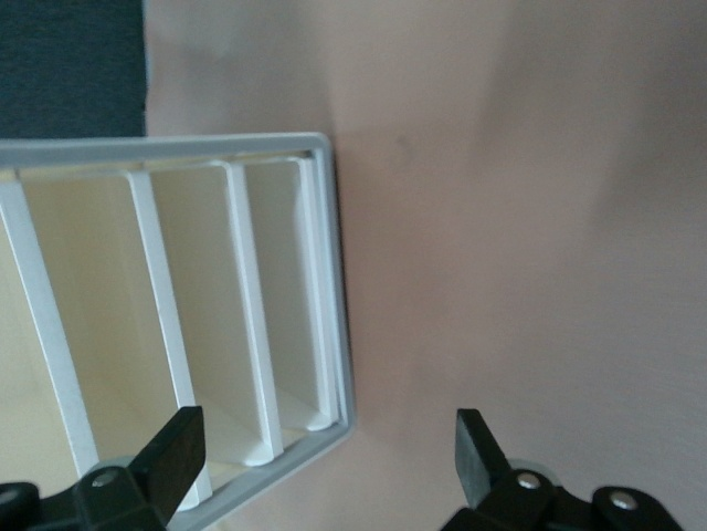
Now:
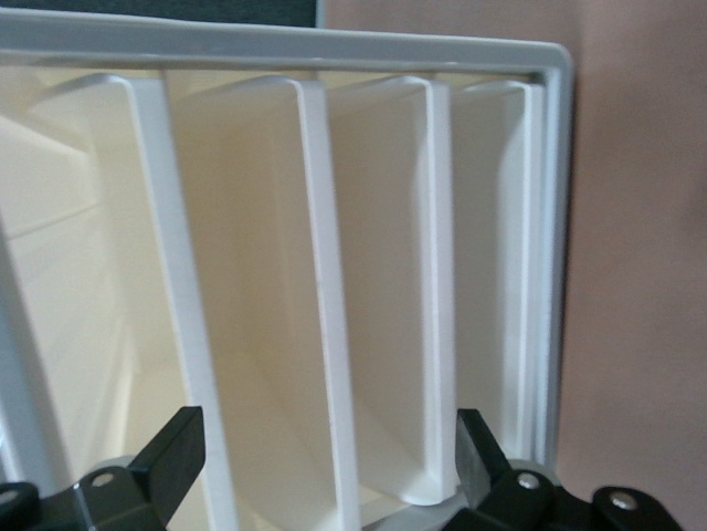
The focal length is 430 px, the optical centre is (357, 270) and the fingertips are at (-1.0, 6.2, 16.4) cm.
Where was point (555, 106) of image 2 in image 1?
[321, 173]
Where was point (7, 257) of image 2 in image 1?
out of view
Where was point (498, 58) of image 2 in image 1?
[276, 145]
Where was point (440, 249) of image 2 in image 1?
[248, 277]
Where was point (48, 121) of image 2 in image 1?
out of view
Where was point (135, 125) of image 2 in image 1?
[0, 216]
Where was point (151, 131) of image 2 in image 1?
[15, 220]
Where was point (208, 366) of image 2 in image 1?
[74, 384]
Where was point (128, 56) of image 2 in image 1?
out of view
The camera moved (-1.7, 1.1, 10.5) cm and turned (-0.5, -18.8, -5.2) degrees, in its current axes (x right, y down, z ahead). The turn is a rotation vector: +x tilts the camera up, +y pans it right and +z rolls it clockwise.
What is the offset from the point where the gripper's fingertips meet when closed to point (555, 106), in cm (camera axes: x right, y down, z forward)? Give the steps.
Match in image 1: (321, 173)
Lens distortion: small
With the camera's turn undone = (321, 173) rotated by (0.5, 18.8, 5.2) degrees = (474, 170)
Disparity in x = 474 - 555 = -81 px
Pixels from centre = 474 - 357 = 117 px
Depth = (focal length · move right - pixels from centre · move ahead) / disparity = (430 · (-1.7) - 117 · 10.5) / (-81) = (-731 - 1228.5) / (-81) = -1959.5 / (-81) = 24.2 cm
Right of the camera ≈ 11.3 cm
Down from the camera ≈ -9.3 cm
Offset = (right, down, depth) - fingertips = (11.3, -9.3, 24.2) - (-1.0, 6.2, 16.4) = (12.3, -15.5, 7.8) cm
Is that point where the fingertips would close? no
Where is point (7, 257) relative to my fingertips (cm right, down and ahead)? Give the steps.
Match in image 1: out of view, so can't triangulate
Depth ≈ 16.1 cm
Right of the camera ≈ -13.3 cm
Down from the camera ≈ -0.5 cm
Offset = (right, down, depth) - fingertips = (-13.3, -0.5, 16.1) - (-1.0, 6.2, 16.4) = (-12.3, -6.7, -0.3) cm
Is that point where the fingertips would close? no
